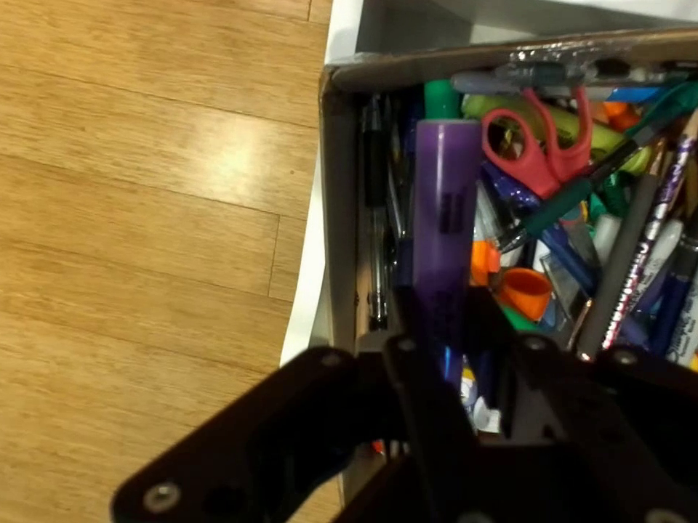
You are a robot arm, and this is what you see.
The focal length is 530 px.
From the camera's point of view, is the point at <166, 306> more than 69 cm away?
yes
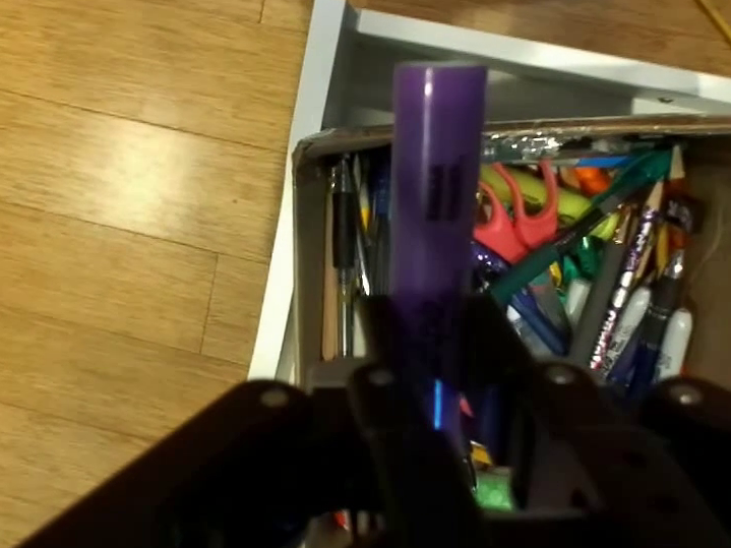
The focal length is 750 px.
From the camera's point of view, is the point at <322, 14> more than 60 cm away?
no
